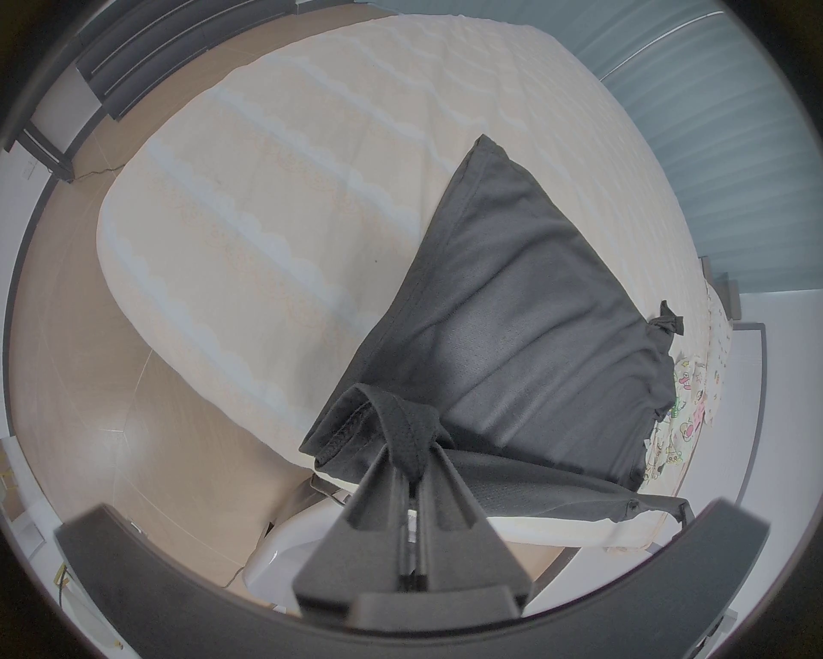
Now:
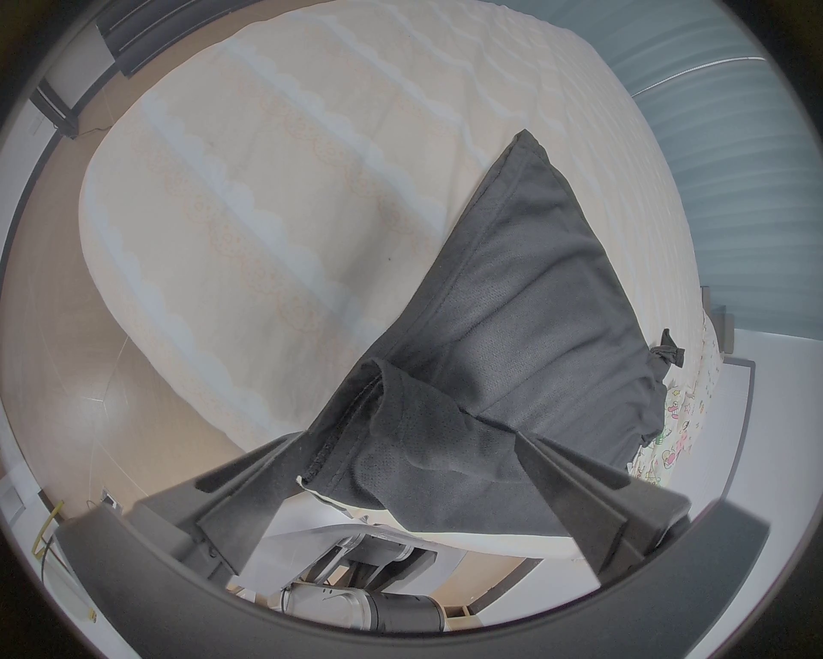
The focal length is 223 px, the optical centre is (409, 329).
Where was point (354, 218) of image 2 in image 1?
[343, 231]
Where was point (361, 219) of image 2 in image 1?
[349, 231]
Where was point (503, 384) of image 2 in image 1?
[490, 359]
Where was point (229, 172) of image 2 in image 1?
[237, 205]
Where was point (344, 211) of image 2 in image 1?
[334, 227]
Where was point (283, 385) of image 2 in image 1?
[295, 375]
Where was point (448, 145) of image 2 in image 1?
[416, 160]
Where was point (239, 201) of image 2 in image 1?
[248, 227]
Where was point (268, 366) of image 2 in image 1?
[282, 358]
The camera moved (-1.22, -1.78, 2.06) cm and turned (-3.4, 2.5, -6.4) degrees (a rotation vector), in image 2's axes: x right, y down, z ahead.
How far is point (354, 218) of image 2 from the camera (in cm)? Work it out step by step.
In image 1: (343, 231)
Lens distortion: too large to triangulate
Estimated depth ≈ 11.5 cm
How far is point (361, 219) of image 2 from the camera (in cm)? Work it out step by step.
In image 1: (349, 231)
Lens distortion: too large to triangulate
Estimated depth ≈ 11.6 cm
